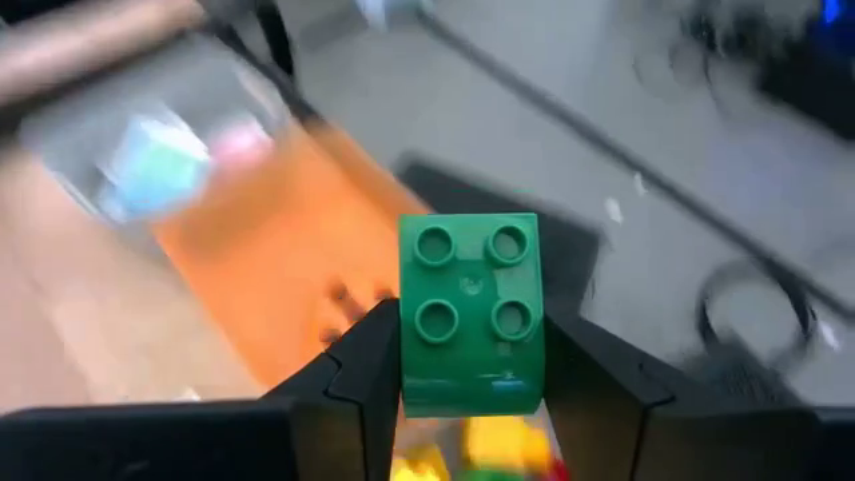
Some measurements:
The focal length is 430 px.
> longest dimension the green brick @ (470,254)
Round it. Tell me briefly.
Around 4 cm, longest side.
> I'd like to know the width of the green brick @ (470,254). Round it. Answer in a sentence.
I'd estimate 3 cm.
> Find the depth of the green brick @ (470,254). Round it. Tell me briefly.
About 10 cm from the camera.
